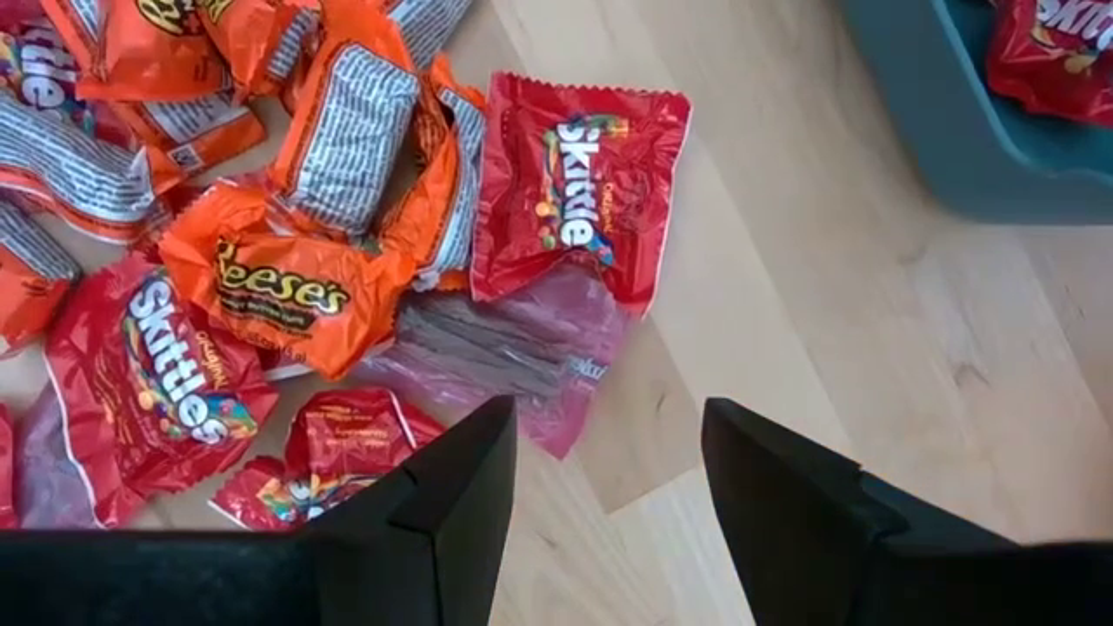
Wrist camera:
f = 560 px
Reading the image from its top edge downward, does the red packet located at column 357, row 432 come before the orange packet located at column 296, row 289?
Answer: No
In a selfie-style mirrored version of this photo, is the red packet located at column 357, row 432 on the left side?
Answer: No
